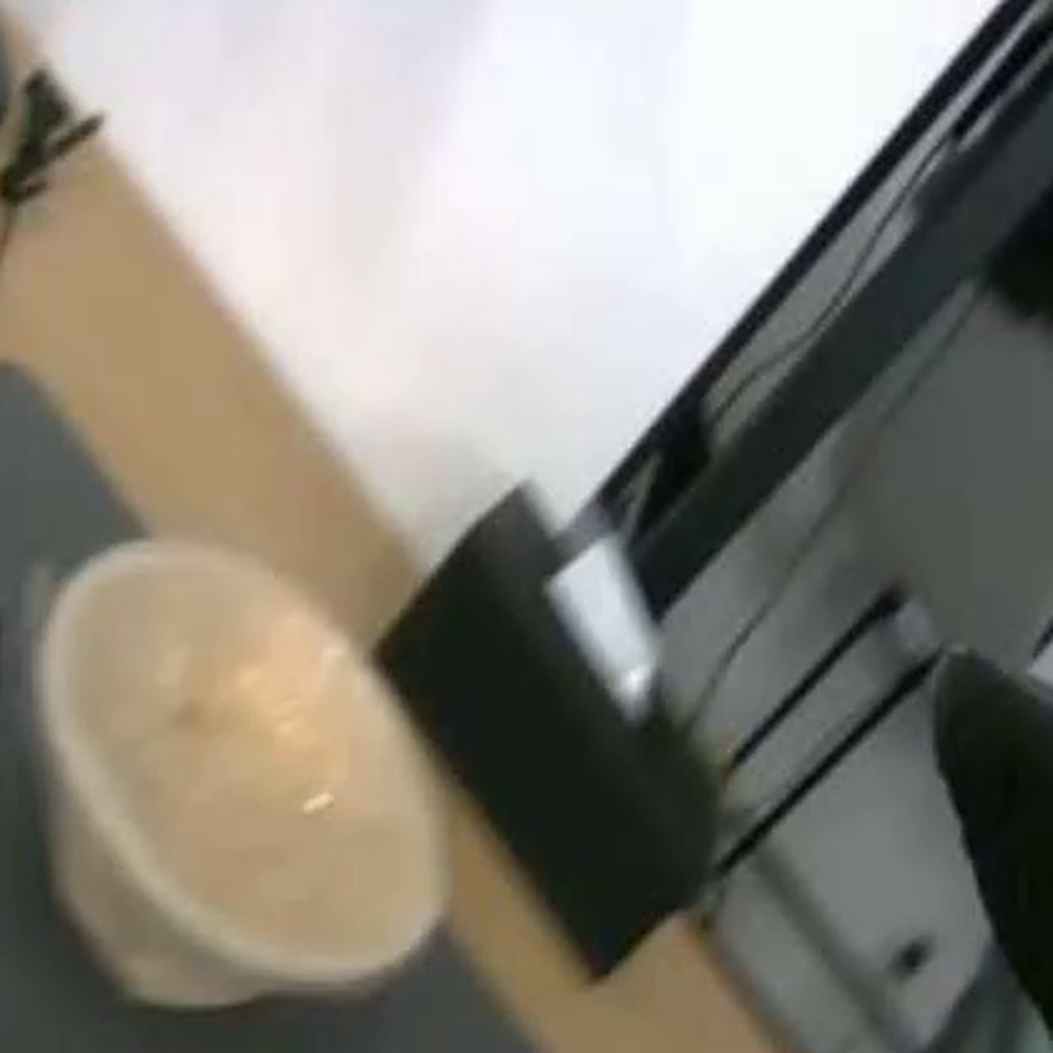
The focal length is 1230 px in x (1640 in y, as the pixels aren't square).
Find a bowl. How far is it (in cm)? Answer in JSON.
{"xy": [242, 767], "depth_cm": 51.2}
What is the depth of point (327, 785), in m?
0.524
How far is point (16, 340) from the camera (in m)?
0.620
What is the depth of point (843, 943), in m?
2.982
